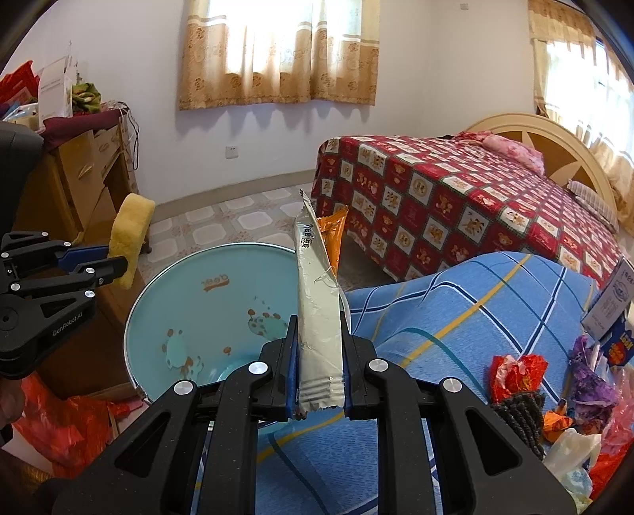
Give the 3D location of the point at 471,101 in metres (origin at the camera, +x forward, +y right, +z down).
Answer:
(1.772, 1.673, -1.677)

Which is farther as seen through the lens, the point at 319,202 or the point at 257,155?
the point at 257,155

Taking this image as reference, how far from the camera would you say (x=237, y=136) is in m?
1.468

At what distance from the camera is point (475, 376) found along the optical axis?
0.501ft

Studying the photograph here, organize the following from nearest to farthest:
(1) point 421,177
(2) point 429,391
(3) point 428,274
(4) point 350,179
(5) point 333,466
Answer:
(2) point 429,391 → (5) point 333,466 → (1) point 421,177 → (3) point 428,274 → (4) point 350,179

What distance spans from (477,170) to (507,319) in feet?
2.857

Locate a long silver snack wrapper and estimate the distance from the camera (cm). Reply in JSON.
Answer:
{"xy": [318, 309], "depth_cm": 10.5}

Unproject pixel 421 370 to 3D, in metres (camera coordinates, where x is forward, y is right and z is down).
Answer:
(0.162, 0.084, 0.085)

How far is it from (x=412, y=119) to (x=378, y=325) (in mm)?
2717

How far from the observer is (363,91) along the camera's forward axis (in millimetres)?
1678

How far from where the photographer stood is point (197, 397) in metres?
0.058

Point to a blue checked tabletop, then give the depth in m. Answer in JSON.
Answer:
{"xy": [455, 317], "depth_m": 0.203}

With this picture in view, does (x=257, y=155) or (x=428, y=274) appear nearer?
(x=428, y=274)

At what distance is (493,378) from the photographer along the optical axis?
14.1 cm

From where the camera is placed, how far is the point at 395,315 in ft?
1.012

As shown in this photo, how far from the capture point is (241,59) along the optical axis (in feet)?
3.517

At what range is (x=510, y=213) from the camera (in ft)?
1.573

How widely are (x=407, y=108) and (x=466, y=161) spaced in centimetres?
173.1

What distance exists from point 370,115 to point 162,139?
176.0cm
